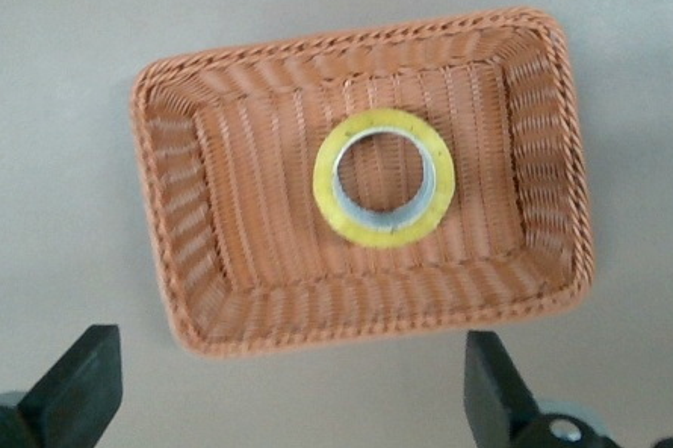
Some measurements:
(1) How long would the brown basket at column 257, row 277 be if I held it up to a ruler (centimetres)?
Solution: 34.4 centimetres
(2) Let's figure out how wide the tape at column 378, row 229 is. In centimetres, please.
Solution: 11.3 centimetres
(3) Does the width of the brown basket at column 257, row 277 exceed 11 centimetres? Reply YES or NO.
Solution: YES
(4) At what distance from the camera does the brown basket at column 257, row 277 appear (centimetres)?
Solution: 53.2 centimetres
